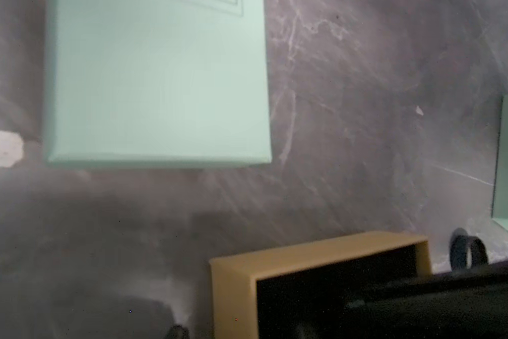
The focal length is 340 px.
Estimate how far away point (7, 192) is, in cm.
8.0
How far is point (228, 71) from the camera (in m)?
0.08
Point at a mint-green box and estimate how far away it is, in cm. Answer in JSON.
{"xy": [157, 96], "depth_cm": 7.4}
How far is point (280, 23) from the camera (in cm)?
12.8
